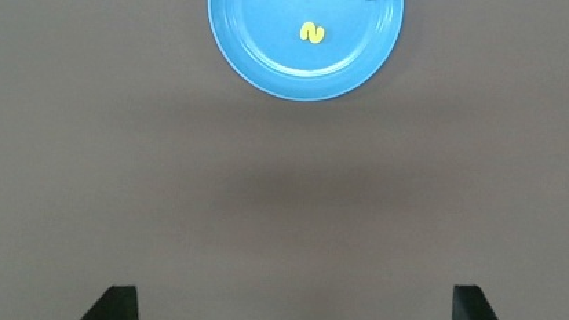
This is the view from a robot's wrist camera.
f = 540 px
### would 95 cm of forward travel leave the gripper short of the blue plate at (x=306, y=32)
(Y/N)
N

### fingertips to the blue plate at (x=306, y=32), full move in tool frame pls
1.6 cm to the left / 9.2 cm up / 40.8 cm forward

